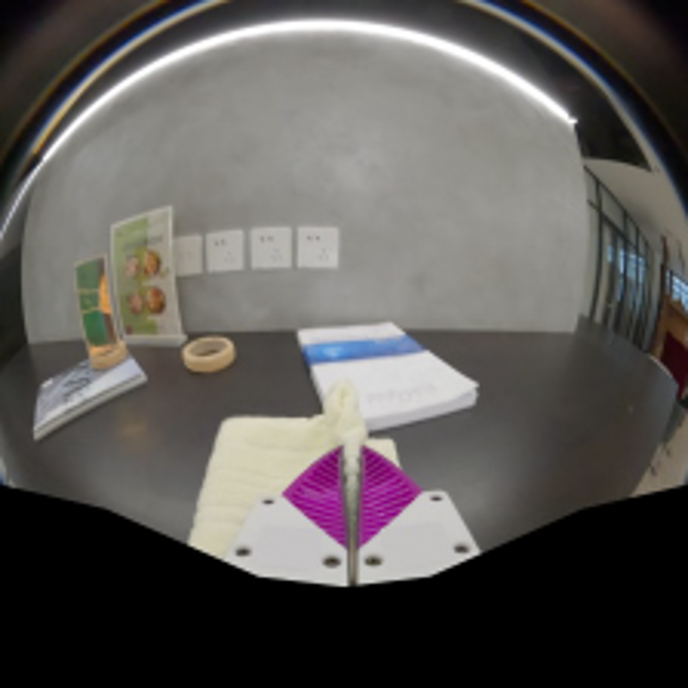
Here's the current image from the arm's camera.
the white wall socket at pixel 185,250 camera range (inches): 20
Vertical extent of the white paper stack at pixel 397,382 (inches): 1
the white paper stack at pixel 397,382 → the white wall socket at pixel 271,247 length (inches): 15
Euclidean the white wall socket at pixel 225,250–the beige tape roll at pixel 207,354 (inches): 9
